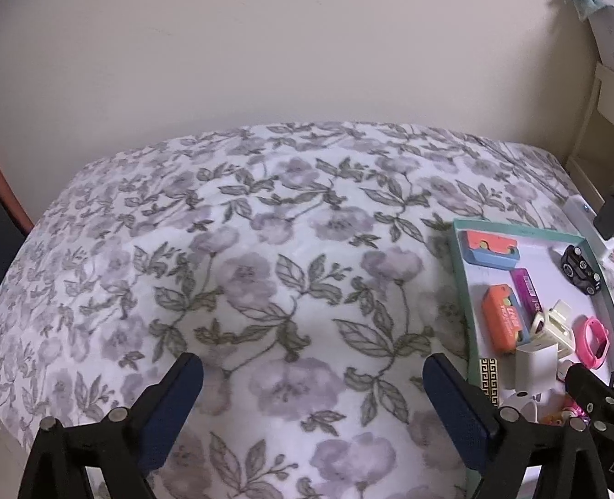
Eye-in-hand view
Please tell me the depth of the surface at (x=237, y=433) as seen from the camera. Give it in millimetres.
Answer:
Close to 193 mm.
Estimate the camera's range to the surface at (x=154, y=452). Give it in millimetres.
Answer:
About 61 mm.
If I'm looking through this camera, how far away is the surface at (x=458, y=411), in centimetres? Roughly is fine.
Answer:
Close to 7 cm.
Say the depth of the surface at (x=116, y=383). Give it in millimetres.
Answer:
That's 224 mm.
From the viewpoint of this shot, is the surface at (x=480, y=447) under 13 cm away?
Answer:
Yes
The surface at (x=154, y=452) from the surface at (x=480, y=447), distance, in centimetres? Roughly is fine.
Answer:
Estimated: 10 cm.
